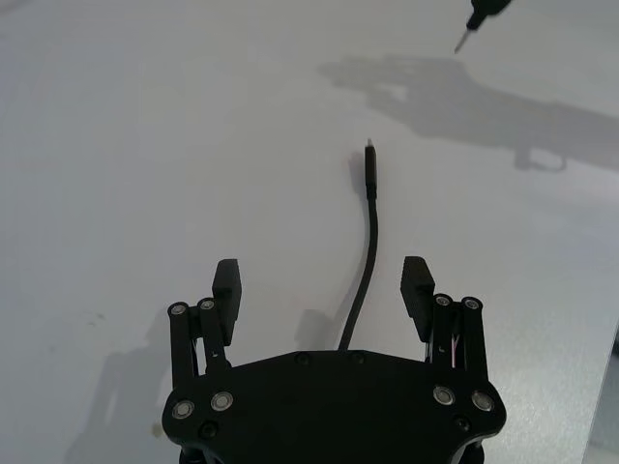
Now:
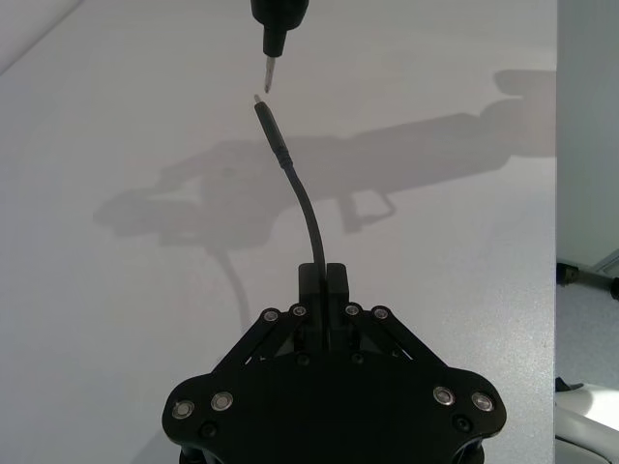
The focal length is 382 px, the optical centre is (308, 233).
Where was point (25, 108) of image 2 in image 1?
out of view
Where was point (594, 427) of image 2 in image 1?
out of view
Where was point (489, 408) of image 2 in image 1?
on the gripper
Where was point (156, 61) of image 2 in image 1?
out of view
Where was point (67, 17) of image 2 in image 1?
out of view
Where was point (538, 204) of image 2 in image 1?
out of view
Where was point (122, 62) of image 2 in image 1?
out of view
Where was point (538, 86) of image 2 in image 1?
out of view
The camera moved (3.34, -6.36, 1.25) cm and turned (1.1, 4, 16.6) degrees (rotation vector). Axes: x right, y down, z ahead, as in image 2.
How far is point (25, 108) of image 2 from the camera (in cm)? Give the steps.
In image 1: out of view, so can't triangulate
Estimated depth ≈ 35.4 cm
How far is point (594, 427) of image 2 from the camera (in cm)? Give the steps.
In image 1: out of view, so can't triangulate
Estimated depth ≈ 51.8 cm
